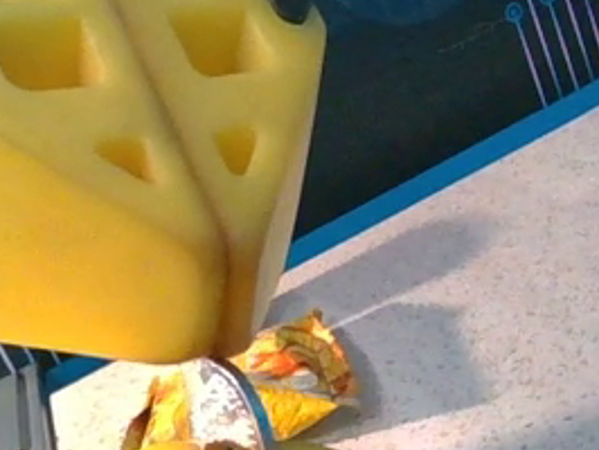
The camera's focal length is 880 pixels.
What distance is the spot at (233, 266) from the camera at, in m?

0.082 m

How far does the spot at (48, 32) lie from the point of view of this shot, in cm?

8.7 cm

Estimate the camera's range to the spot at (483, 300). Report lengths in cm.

57.3 cm

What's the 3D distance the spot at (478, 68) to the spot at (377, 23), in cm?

11.0 cm

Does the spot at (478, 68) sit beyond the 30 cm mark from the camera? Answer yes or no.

yes

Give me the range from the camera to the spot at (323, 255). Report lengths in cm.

72.3 cm

